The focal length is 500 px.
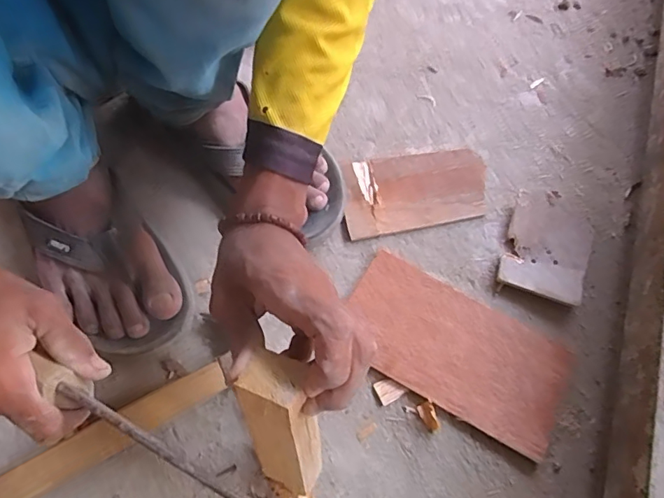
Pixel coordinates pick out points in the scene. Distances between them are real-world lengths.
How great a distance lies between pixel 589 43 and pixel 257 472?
591mm

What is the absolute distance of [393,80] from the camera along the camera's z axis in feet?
1.848

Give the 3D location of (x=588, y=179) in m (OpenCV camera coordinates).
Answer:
(0.265, -0.072, 0.519)

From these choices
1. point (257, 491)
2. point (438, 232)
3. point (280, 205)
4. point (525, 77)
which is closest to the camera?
point (280, 205)

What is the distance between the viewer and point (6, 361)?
0.900 feet

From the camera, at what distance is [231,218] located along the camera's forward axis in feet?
1.081

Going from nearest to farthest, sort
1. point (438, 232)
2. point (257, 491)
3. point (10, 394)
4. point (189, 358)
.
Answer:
point (10, 394)
point (257, 491)
point (189, 358)
point (438, 232)

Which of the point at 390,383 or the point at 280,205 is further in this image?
the point at 390,383

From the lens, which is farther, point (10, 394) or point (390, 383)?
point (390, 383)

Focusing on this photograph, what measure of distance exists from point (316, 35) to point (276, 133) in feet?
0.224

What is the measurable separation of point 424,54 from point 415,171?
0.548 ft

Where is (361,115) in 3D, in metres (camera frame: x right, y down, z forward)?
(0.032, -0.145, 0.541)

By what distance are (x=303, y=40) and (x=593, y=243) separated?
341mm

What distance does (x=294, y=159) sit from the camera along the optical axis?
332 millimetres

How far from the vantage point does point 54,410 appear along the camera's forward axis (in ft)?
0.931

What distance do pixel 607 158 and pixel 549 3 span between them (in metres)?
0.229

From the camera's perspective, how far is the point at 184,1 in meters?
0.248

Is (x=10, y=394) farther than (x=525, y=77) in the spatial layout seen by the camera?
No

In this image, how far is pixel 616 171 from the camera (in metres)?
0.524

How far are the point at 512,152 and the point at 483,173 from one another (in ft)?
0.145

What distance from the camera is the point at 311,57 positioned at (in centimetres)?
32.5

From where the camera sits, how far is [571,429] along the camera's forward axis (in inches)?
15.99

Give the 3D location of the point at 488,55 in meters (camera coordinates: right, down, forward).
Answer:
(0.181, -0.225, 0.582)
